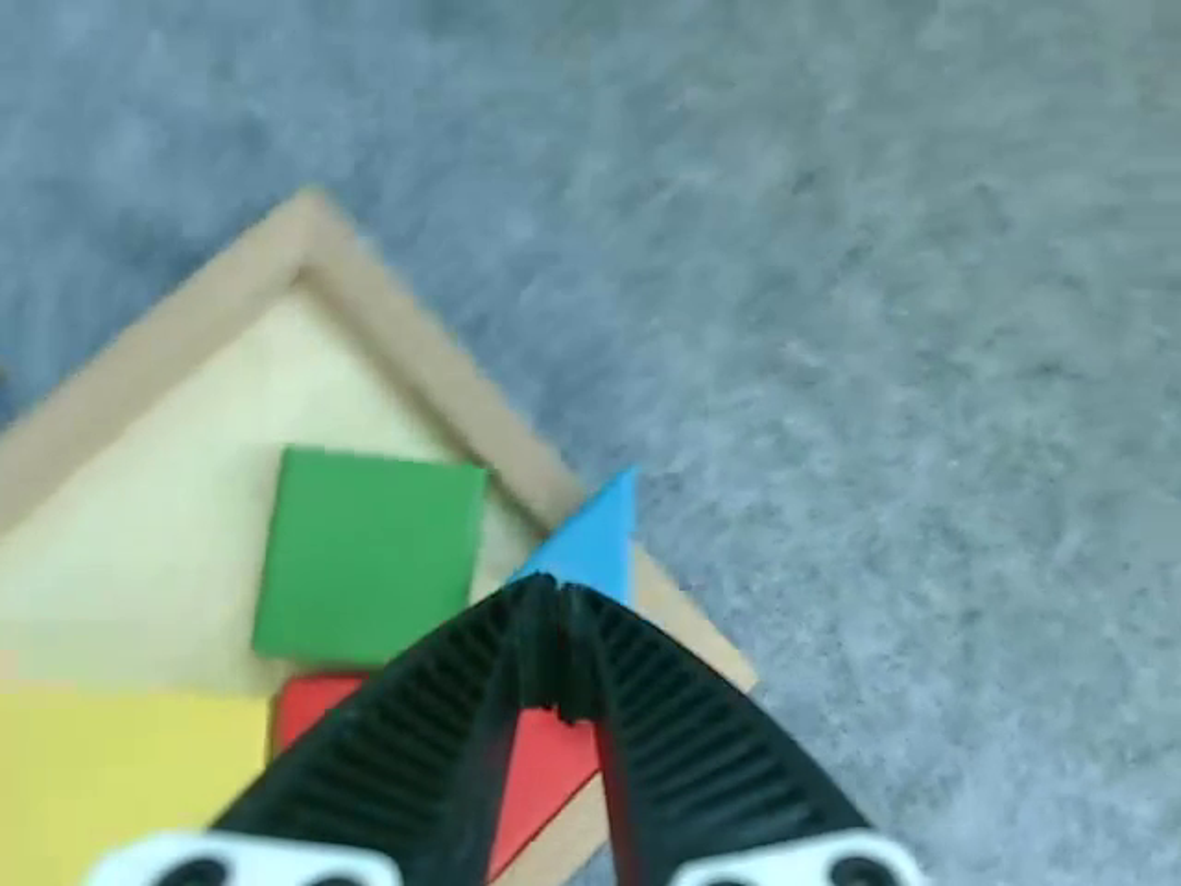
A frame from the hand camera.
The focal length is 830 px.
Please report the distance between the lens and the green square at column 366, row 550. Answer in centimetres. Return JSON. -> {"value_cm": 14.3}
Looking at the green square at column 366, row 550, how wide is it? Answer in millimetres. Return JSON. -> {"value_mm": 34}
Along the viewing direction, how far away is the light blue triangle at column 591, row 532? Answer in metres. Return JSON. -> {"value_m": 0.140}
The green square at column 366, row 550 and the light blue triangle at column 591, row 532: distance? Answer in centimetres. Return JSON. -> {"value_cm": 3.9}
